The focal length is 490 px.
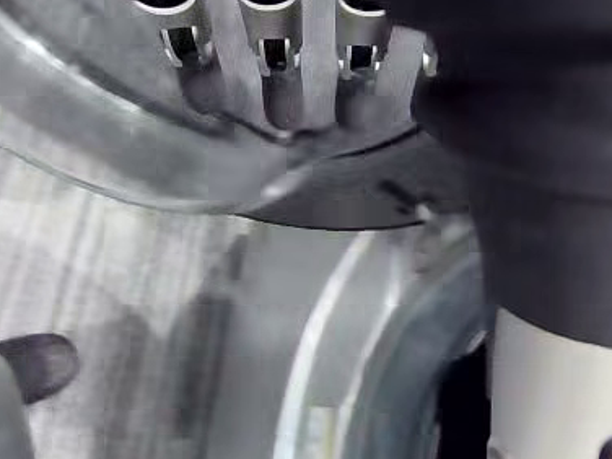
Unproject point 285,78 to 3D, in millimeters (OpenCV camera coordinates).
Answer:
(-7, -49, 160)

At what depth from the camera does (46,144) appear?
0.771 ft

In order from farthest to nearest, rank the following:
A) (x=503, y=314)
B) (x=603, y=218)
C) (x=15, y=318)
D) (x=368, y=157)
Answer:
(x=15, y=318)
(x=368, y=157)
(x=503, y=314)
(x=603, y=218)

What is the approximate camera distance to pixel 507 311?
77 mm

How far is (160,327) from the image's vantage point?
2.049 feet

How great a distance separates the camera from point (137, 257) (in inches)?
24.74

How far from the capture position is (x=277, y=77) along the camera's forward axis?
159 millimetres

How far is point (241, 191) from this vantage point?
0.789ft

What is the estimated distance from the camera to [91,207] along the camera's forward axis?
2.020 feet

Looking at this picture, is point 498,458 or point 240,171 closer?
point 498,458

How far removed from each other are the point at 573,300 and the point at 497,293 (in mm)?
14

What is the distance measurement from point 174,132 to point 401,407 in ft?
0.75

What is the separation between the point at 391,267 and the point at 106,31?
0.22 metres

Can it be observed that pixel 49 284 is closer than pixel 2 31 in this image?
No

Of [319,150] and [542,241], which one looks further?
[319,150]

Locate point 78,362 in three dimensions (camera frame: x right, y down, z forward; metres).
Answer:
(-0.238, 0.139, 0.580)

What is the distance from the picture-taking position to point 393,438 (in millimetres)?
336

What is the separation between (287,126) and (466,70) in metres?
0.13

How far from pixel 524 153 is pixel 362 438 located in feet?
1.04

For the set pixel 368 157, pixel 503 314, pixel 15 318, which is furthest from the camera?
pixel 15 318

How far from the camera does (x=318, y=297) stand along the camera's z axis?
1.310 ft

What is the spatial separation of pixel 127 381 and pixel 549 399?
587 millimetres

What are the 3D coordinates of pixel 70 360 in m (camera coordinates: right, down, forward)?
(-0.238, 0.132, 0.561)
